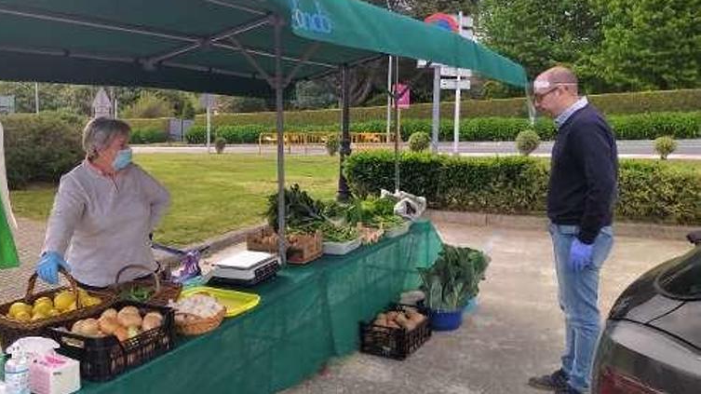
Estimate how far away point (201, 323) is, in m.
3.109
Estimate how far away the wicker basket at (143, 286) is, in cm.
336.3
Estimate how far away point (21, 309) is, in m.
2.893
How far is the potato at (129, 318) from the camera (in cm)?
285.7
